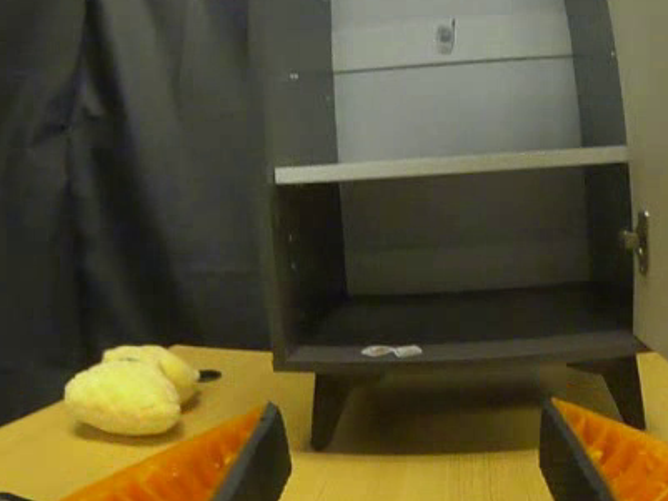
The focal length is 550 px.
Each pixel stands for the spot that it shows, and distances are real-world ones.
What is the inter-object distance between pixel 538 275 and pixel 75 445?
63.8 cm

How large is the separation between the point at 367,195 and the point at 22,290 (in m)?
0.72

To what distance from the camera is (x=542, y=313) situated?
577 mm

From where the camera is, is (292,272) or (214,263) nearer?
(292,272)

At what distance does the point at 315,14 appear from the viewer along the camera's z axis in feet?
2.13

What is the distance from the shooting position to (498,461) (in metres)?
0.47

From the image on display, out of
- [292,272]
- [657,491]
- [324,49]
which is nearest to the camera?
[657,491]

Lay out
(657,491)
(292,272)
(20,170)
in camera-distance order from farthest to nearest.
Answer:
(20,170) → (292,272) → (657,491)

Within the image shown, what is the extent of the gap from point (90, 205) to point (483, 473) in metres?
0.96

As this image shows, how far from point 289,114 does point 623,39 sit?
1.108 feet

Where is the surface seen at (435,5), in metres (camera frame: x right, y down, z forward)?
(0.137, -0.399, 0.696)

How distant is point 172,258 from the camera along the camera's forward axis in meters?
1.08

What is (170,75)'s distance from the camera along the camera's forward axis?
1093 millimetres

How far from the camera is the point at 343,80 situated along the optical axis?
2.428 feet

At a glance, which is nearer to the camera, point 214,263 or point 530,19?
point 530,19

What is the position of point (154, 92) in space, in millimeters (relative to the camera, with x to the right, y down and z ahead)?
(-396, -371, 1081)

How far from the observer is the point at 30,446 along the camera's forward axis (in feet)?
1.67

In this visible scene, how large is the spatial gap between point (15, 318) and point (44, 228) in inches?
8.51

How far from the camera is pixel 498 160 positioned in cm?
44.1

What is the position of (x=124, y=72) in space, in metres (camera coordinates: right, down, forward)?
(-0.473, -0.424, 1.076)

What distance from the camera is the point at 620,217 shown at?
0.48m

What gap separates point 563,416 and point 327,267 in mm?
548

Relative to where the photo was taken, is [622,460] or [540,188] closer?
[622,460]
